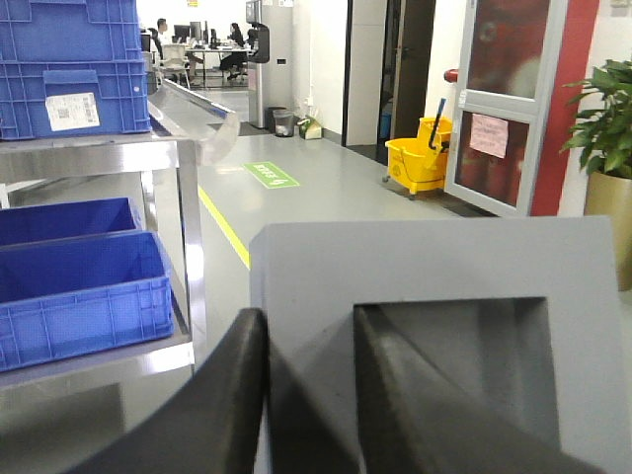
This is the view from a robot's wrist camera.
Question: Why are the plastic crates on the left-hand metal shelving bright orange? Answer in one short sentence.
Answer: The crates on the metal shelving are blue, not orange.

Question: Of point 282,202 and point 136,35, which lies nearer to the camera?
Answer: point 136,35

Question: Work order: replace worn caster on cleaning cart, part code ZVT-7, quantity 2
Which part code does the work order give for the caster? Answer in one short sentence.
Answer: The part code for the caster is ZVT-7.

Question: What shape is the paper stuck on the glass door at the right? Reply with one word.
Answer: Rectangular

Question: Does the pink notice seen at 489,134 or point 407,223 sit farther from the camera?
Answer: pink notice seen at 489,134

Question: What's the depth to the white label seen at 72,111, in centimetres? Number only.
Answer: 107.8

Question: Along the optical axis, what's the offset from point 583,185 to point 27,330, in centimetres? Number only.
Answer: -154.9

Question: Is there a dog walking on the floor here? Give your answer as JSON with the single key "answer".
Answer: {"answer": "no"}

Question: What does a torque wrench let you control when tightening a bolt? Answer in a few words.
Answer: How much torque is applied

